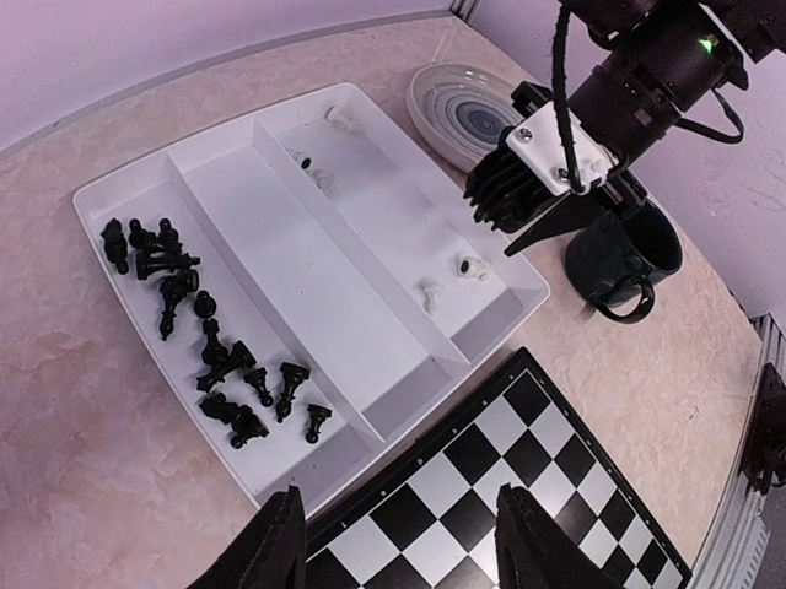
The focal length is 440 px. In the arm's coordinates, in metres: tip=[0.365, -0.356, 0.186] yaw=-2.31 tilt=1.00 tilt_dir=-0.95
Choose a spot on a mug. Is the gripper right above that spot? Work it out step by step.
Mug: at (620, 258)
Going straight down, the gripper lands at: (314, 512)
Error right in the picture ≈ 0.236 m
Error up in the picture ≈ 0.184 m
Picture right, in the arm's axes = (cos(yaw), sin(yaw)) = (cos(-2.31), sin(-2.31)) = (-0.674, -0.739)
Picture up, in the arm's axes = (-sin(yaw), cos(yaw)) = (0.739, -0.674)
Move = error right · picture right + error up · picture up = 0.236 · (-0.674, -0.739) + 0.184 · (0.739, -0.674) = (-0.023, -0.298) m
New position = tip + move = (0.365, -0.356) + (-0.023, -0.298) = (0.342, -0.654) m
Distance to move = √((-0.023)² + (-0.298)²) = 0.299 m
Lined up (within 0.02 m)? 0.299 ≥ 0.02, so no
